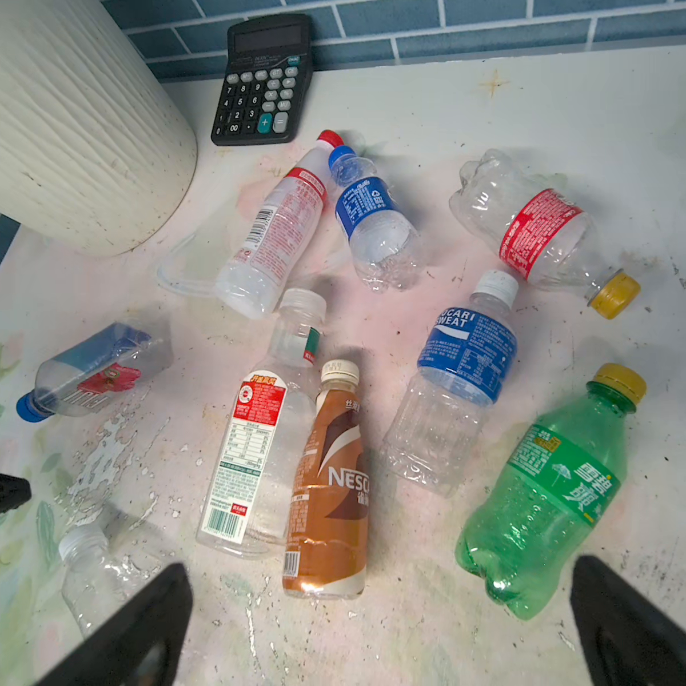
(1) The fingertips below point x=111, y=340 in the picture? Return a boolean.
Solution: True.
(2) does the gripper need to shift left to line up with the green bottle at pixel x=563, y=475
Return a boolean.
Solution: False
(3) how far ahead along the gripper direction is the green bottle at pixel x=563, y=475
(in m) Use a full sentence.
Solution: The approach-axis offset between the TCP and the green bottle at pixel x=563, y=475 is 0.114 m.
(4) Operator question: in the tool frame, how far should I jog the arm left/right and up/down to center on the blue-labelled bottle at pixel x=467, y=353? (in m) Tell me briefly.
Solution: The gripper should go 0.065 m right and 0.028 m down.
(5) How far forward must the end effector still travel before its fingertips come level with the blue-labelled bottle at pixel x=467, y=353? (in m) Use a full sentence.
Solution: The approach depth from the fingertips to the blue-labelled bottle at pixel x=467, y=353 is about 0.175 m.
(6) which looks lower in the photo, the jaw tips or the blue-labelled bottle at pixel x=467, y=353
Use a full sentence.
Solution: The jaw tips are lower in the photo.
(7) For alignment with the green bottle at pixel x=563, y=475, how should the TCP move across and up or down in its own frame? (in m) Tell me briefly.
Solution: Go 0.113 m right and 0.074 m down.
